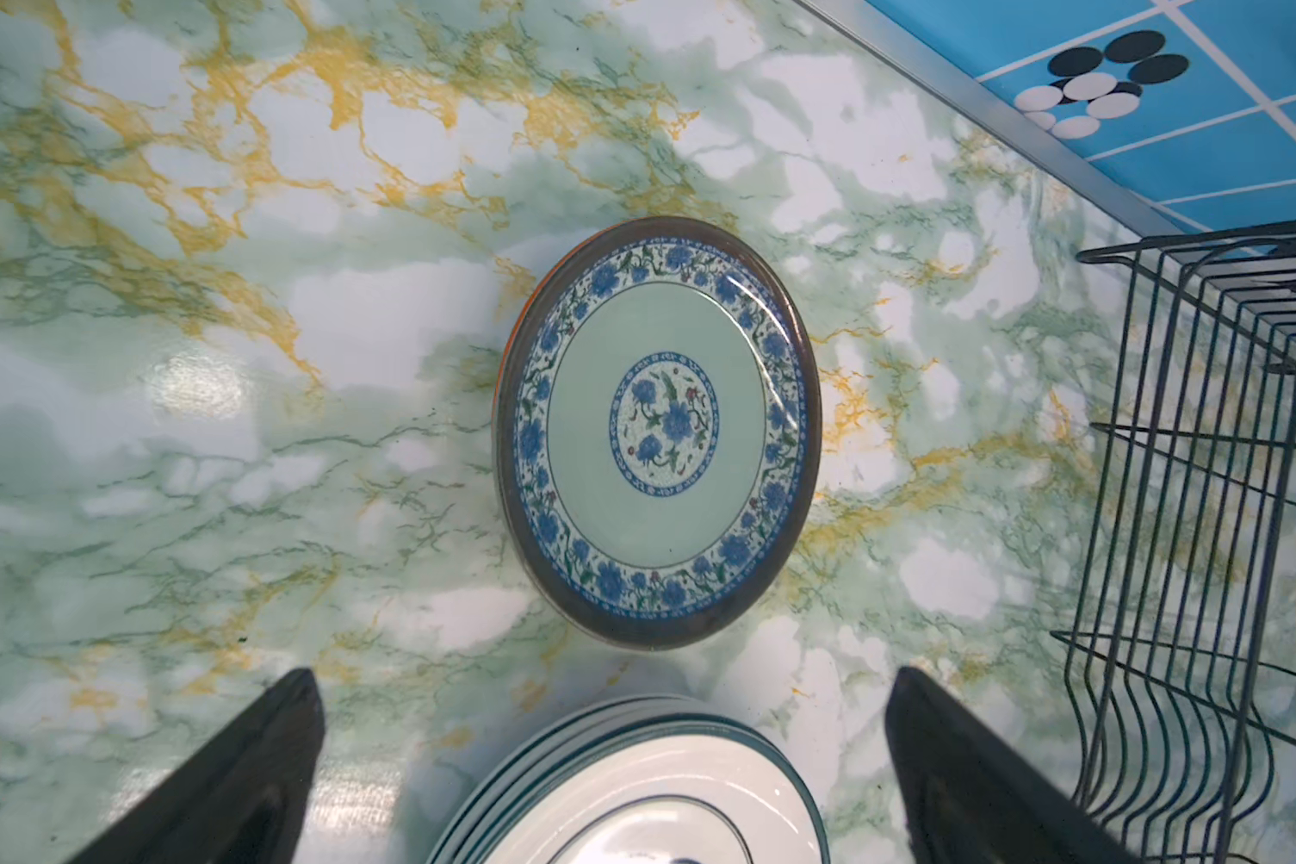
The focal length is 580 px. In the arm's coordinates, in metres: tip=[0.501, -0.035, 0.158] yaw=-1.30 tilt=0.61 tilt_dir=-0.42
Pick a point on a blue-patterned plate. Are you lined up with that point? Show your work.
Blue-patterned plate: at (660, 440)
Going straight down, the gripper lands at: (443, 506)
Gap right in the picture ≈ 0.081 m
Gap up in the picture ≈ 0.023 m
Picture right, in the arm's axes = (cos(yaw), sin(yaw)) = (cos(-1.30), sin(-1.30)) = (0.267, -0.964)
Picture up, in the arm's axes = (-sin(yaw), cos(yaw)) = (0.964, 0.267)
Move = gap right · picture right + gap up · picture up = 0.081 · (0.267, -0.964) + 0.023 · (0.964, 0.267) = (0.044, -0.072) m
Goal = tip + move = (0.501, -0.035) + (0.044, -0.072) = (0.545, -0.107) m
Distance to move = √(0.044² + (-0.072)²) = 0.084 m
Lined up (within 0.02 m)? 0.084 ≥ 0.02, so no
